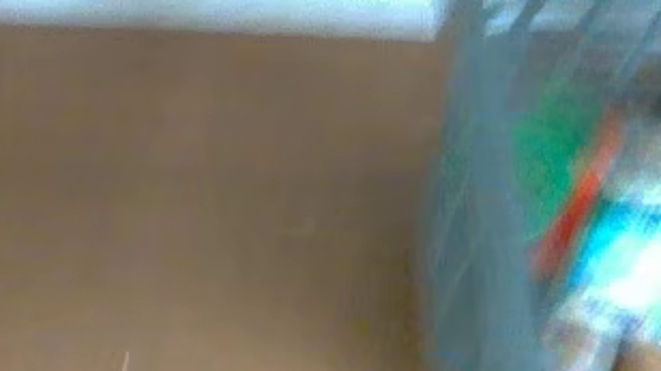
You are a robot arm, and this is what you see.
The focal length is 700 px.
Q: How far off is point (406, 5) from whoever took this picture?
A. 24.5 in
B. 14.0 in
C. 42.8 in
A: A. 24.5 in
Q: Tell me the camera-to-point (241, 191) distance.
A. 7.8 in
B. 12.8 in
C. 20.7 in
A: C. 20.7 in
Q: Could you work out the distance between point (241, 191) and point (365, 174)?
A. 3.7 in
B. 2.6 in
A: A. 3.7 in
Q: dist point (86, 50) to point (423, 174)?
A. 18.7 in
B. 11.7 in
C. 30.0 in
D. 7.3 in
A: B. 11.7 in
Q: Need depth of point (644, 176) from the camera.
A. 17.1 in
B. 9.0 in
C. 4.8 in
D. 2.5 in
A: A. 17.1 in
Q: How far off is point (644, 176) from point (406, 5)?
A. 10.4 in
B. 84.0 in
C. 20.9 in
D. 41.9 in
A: A. 10.4 in
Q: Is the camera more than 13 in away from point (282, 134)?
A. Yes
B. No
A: A. Yes
